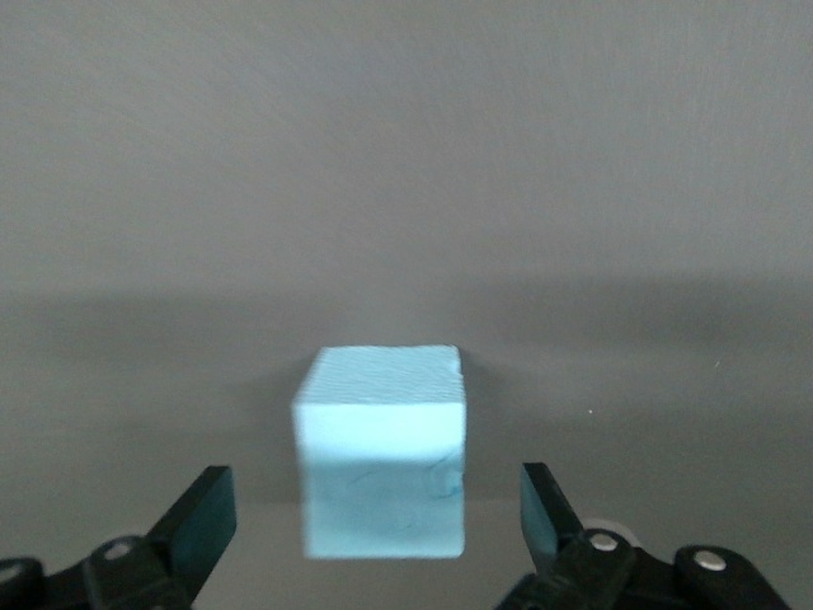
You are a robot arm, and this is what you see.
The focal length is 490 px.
jaw tips to the blue block forward along the approach axis (centimeters): 0.5
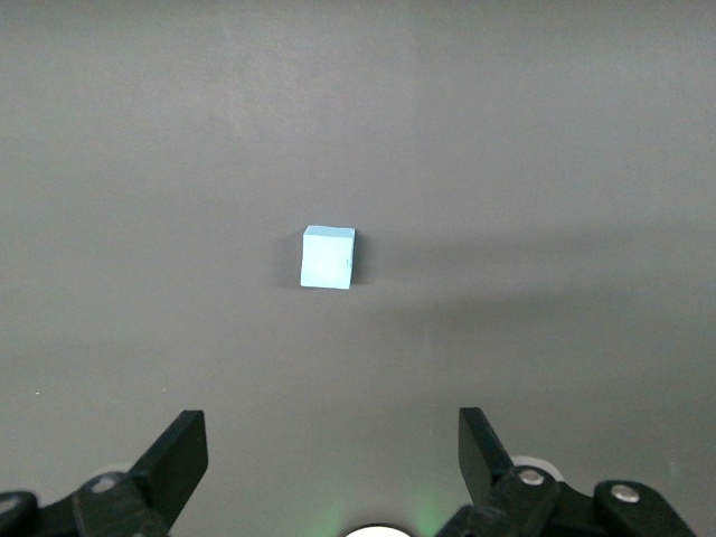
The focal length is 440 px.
jaw tips to the blue block forward along the approach axis (centimeters): 34.3
